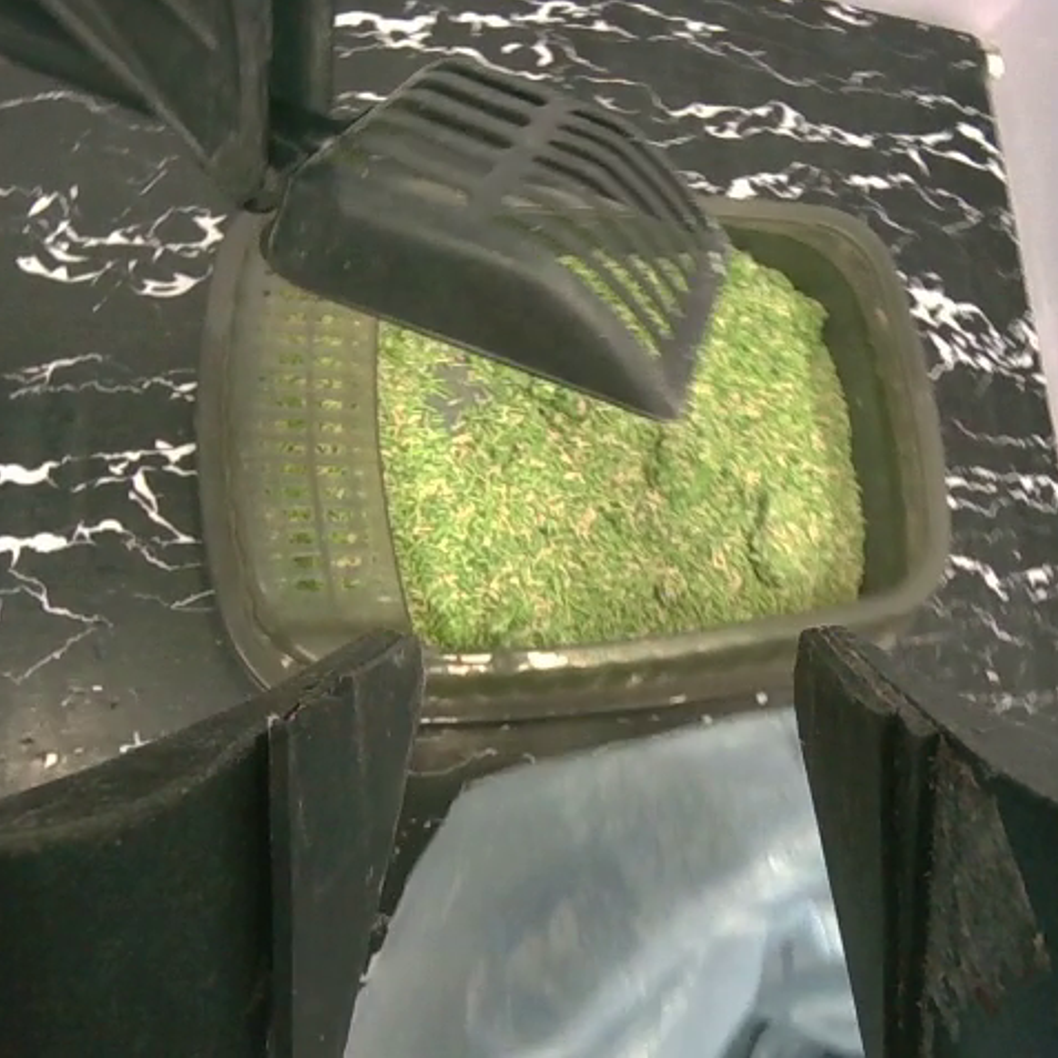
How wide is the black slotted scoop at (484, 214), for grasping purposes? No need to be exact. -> Roughly 0.11 metres.
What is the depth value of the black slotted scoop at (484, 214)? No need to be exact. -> It's roughly 0.20 metres from the lens.
